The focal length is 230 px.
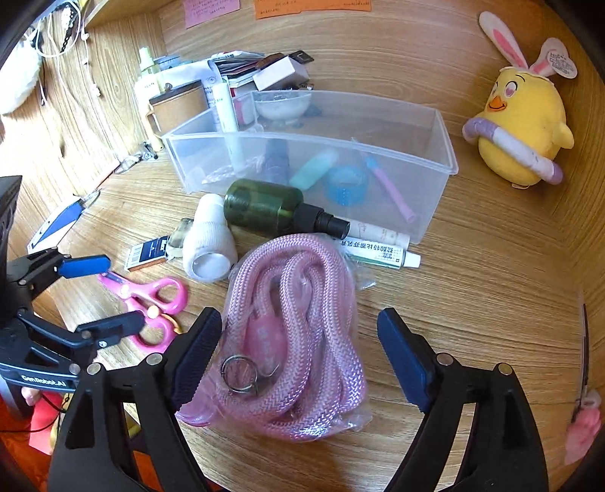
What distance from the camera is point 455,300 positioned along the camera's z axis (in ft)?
0.437

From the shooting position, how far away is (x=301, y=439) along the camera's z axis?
77 mm

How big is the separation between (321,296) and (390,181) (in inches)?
3.30

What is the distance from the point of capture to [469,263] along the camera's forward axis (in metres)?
0.151

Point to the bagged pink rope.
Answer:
(295, 341)

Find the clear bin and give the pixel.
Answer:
[439,151]

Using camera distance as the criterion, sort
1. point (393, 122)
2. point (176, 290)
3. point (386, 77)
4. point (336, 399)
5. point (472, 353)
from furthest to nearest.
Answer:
point (386, 77)
point (393, 122)
point (176, 290)
point (472, 353)
point (336, 399)

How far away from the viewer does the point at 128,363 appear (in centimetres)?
12.1

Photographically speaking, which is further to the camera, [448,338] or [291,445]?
[448,338]

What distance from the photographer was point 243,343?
10.9cm

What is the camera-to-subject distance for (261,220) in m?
0.163

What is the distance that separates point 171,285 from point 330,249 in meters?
0.125

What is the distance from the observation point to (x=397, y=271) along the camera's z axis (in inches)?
6.09

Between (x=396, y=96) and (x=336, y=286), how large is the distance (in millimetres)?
366

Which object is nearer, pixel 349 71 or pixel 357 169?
pixel 357 169

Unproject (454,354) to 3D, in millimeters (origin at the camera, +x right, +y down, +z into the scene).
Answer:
(97, 64, 110)

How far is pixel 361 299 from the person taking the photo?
0.145 meters

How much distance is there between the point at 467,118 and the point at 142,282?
0.508m

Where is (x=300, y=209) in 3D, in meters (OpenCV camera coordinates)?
(0.002, -0.029, 0.160)
